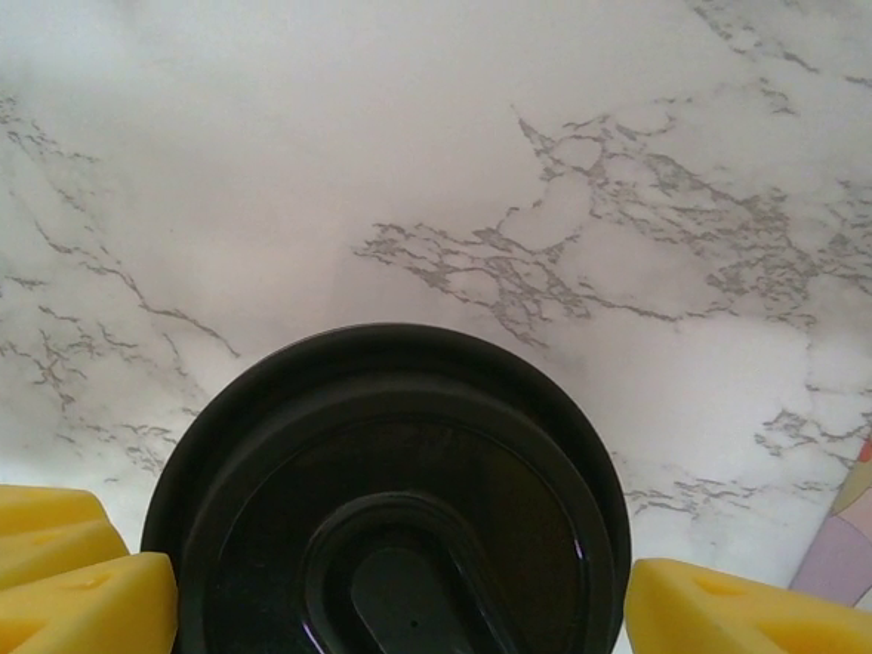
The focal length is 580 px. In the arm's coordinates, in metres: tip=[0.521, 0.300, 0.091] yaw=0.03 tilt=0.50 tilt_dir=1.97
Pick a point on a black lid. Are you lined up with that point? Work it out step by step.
Black lid: pixel (390, 521)
Going straight down, the gripper lands at: (401, 584)
Offset right in the picture: about -0.001 m
Offset up in the picture: about 0.010 m
Picture right, in the arm's axes = (cos(yaw), sin(yaw)) = (cos(0.03), sin(0.03)) = (1.000, 0.030)
Picture up, in the arm's axes = (-sin(yaw), cos(yaw)) = (-0.030, 1.000)
Move = offset right * picture right + offset up * picture up = -0.001 * (1.000, 0.030) + 0.010 * (-0.030, 1.000) = (-0.001, 0.010) m
Goal = tip + move = (0.521, 0.300) + (-0.001, 0.010) = (0.520, 0.310) m
Distance to move = sqrt((-0.001)^2 + 0.010^2) = 0.010 m
Lined up (within 0.02 m)? 0.010 < 0.02, so yes
